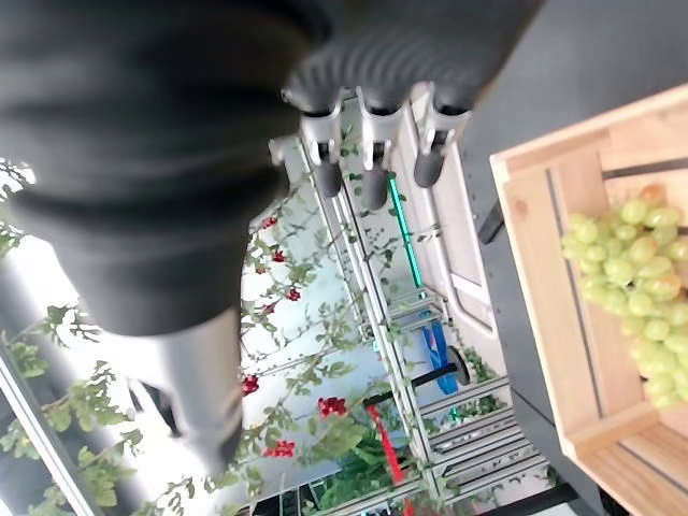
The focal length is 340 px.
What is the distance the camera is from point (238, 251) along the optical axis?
6.7 centimetres

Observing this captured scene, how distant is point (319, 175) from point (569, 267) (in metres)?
0.276

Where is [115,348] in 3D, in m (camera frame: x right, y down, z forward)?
(-0.043, 0.015, 0.069)

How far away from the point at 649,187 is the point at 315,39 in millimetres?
317

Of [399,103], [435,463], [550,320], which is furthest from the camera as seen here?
[435,463]

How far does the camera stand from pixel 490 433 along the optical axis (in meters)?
1.016

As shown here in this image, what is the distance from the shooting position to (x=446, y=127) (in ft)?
0.420

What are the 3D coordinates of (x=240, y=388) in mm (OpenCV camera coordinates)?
(-23, 30, 89)

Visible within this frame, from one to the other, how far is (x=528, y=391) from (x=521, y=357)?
0.274 ft

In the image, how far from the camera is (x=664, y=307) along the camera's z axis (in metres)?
0.260

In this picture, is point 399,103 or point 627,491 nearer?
point 399,103

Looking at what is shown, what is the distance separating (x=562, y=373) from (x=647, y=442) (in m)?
0.110

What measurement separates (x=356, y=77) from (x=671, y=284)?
301 mm

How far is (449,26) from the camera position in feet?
0.233

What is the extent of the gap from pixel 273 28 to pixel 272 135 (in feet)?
0.052

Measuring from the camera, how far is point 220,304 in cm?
6.9

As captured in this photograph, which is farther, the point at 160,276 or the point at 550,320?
the point at 550,320

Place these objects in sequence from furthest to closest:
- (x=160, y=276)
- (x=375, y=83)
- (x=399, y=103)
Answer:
(x=399, y=103) > (x=375, y=83) > (x=160, y=276)

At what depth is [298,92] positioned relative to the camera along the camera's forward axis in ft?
0.322

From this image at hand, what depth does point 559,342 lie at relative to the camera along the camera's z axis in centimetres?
32.7

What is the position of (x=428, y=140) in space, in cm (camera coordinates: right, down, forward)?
(4.2, -5.6, 14.2)

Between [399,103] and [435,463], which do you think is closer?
[399,103]

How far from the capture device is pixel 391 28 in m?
0.069
